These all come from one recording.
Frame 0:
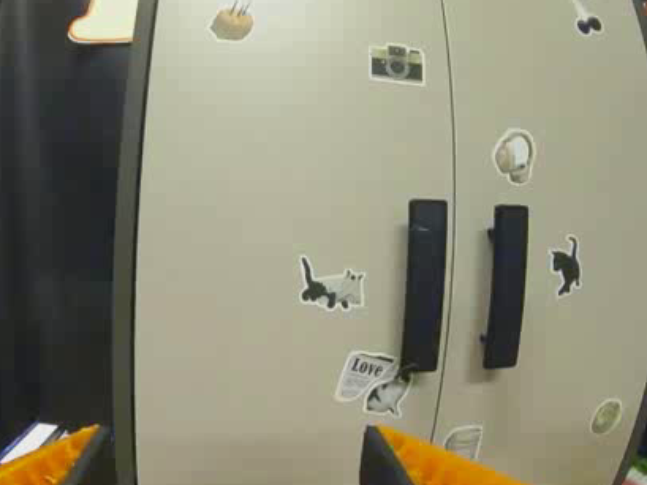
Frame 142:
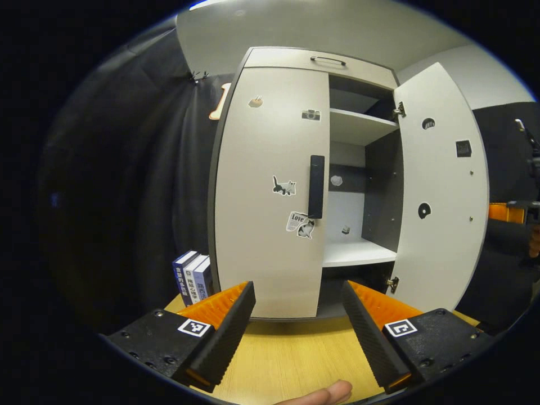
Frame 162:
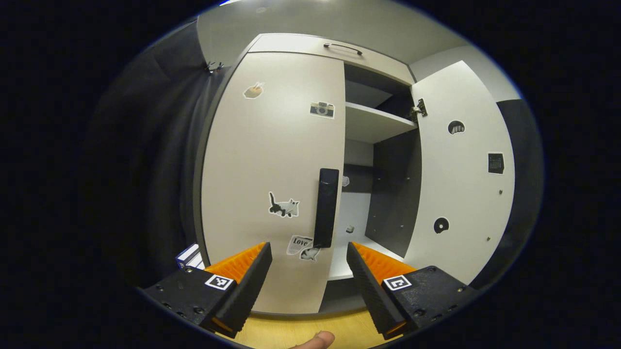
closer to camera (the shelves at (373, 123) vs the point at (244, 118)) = the point at (244, 118)
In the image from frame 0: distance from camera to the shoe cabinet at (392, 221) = 38.3cm
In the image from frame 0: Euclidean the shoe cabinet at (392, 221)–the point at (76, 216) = 60.0cm
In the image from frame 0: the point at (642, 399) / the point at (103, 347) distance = 78.8cm
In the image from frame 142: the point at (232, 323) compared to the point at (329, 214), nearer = the point at (232, 323)
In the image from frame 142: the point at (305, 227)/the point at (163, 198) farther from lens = the point at (163, 198)
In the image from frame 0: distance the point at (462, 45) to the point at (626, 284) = 29.1cm
